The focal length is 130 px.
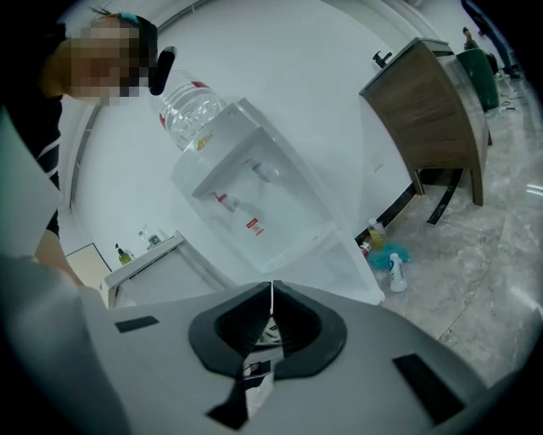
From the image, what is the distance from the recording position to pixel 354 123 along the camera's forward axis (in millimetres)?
530

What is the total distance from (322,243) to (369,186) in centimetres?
56.1

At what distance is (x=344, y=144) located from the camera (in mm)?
561

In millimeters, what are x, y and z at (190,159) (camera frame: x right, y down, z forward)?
(-209, -147, 283)

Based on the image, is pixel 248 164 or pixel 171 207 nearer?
pixel 248 164

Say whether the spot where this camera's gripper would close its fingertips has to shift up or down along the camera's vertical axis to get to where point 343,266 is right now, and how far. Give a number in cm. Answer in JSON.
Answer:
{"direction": "down", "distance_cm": 11.2}

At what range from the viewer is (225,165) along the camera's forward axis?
0.29 meters

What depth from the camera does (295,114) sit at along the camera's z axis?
1.777 feet

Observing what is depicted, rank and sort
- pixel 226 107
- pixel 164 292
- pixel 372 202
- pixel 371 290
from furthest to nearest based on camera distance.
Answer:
pixel 372 202 > pixel 164 292 > pixel 371 290 > pixel 226 107

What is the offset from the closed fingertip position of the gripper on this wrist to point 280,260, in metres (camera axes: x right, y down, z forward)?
(0.031, 0.069, 0.237)

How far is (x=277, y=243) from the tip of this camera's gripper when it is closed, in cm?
25.0

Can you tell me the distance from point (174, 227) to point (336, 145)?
3.400 feet

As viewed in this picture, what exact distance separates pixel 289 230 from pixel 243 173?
0.636 feet

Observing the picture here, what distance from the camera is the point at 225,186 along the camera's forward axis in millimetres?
323

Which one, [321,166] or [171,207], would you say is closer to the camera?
[321,166]

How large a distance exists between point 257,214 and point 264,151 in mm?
160

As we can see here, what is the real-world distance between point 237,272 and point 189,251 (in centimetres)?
33.1

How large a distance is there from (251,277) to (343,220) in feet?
2.08

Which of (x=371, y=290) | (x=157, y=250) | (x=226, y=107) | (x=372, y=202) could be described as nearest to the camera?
(x=226, y=107)

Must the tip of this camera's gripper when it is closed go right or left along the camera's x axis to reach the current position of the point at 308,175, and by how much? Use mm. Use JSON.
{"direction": "right", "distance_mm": 91}

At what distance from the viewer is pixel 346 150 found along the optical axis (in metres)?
0.57

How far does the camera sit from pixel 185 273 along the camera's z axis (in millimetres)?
625

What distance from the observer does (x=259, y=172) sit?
0.27 m

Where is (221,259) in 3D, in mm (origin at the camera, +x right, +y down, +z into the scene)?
(-300, 256, 710)

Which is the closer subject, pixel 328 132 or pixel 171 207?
pixel 328 132

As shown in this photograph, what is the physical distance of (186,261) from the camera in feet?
2.23

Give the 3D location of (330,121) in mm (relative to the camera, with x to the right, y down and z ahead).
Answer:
(302, -490, 538)
